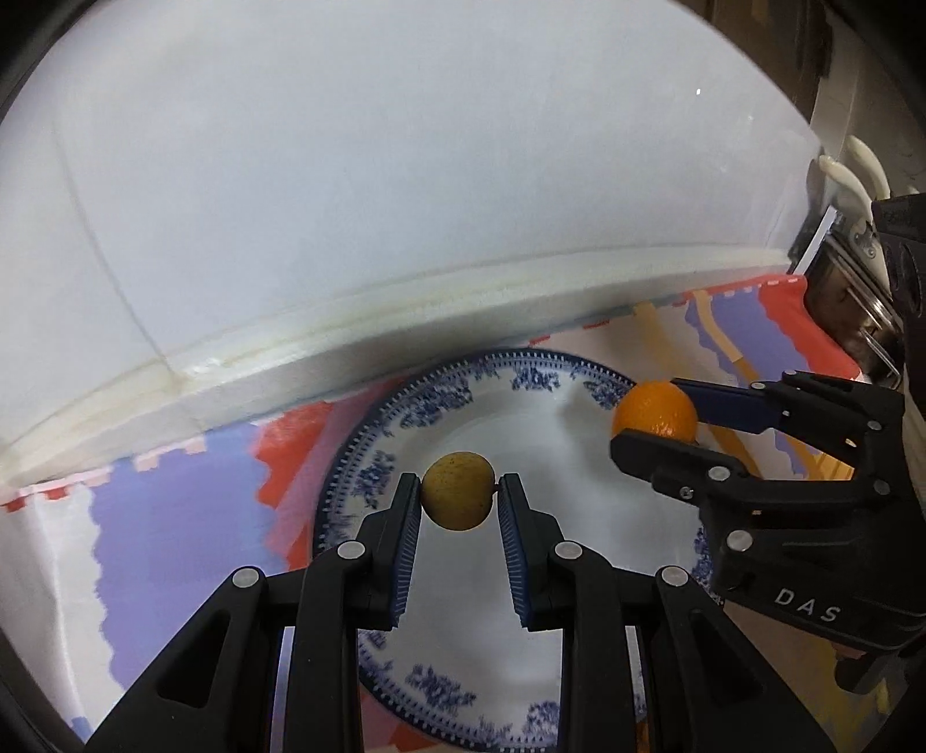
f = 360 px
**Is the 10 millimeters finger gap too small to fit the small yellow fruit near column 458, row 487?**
Yes

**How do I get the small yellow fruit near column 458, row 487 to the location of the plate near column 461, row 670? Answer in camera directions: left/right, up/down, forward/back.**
1 millimeter right, 89 millimeters down, 9 millimeters forward

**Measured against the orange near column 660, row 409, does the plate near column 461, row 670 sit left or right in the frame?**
Left

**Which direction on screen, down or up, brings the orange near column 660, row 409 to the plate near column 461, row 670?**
Down

